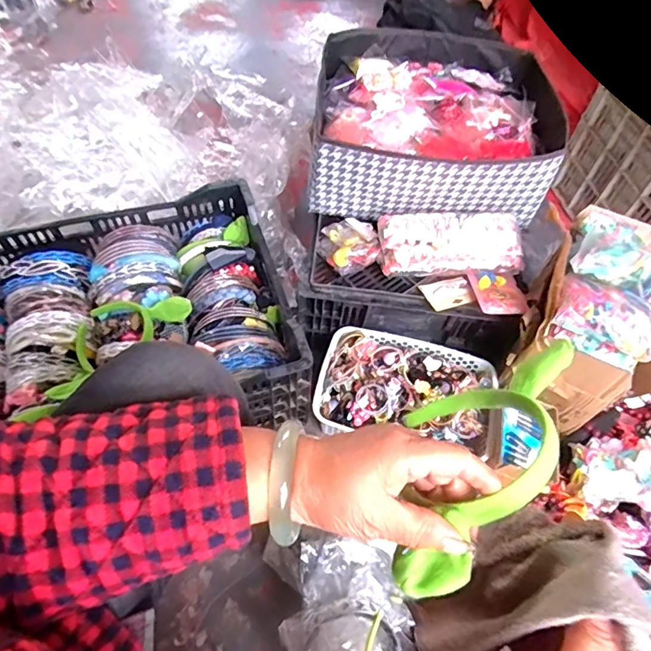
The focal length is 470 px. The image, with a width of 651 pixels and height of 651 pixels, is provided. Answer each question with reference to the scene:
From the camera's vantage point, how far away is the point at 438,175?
0.732 m

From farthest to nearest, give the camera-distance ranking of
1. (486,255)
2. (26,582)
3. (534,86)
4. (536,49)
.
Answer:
(536,49)
(534,86)
(486,255)
(26,582)

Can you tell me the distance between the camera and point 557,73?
159.0 cm

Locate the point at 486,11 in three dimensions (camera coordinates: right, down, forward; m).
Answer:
(0.590, -1.151, 1.718)

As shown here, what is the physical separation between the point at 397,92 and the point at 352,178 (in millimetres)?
178

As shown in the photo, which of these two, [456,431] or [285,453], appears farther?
[456,431]

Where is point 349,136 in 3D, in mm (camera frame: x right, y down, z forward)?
(38, -306, 760)

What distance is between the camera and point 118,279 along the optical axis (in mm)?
754

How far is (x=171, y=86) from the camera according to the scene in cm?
113.1

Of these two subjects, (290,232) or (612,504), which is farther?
(290,232)

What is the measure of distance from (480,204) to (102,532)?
29.32 inches

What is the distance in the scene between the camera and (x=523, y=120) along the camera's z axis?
2.693 feet

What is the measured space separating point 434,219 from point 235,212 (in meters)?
0.361

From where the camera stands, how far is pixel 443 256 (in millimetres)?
756

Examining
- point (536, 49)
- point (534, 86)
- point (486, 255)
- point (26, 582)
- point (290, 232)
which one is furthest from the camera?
point (536, 49)

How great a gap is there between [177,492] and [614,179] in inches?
44.52

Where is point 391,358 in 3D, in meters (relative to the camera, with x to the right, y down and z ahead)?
(0.114, 0.057, 0.808)

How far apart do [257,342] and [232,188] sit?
0.997ft

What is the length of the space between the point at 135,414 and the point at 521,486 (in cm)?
24.5

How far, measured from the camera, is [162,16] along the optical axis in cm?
165.1

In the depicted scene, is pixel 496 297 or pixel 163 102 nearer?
pixel 496 297

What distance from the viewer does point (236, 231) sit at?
853mm

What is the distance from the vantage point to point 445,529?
0.270 metres
